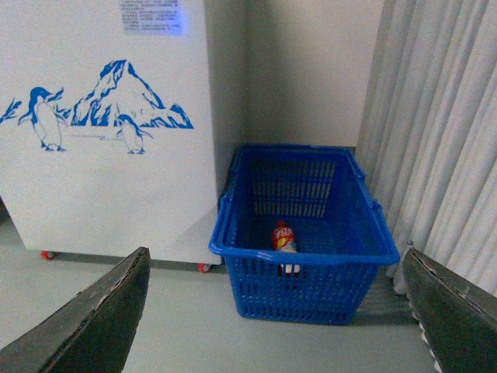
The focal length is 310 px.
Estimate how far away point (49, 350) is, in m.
0.060
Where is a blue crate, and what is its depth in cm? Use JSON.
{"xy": [307, 291], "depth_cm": 65.0}
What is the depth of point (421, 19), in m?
0.655
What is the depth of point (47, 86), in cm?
56.0
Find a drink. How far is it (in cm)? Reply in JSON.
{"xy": [285, 237], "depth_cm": 83.6}
